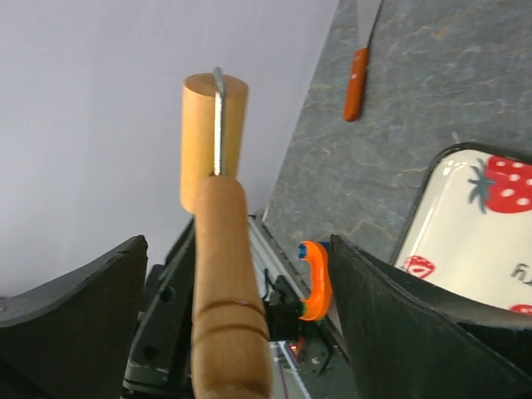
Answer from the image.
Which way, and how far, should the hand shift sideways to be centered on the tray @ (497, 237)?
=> Right 26.1 cm
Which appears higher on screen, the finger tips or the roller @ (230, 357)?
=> The finger tips
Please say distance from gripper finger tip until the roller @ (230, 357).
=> Roughly 4.6 cm
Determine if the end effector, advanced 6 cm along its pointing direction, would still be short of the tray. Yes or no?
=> Yes
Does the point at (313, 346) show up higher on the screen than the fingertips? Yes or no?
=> No
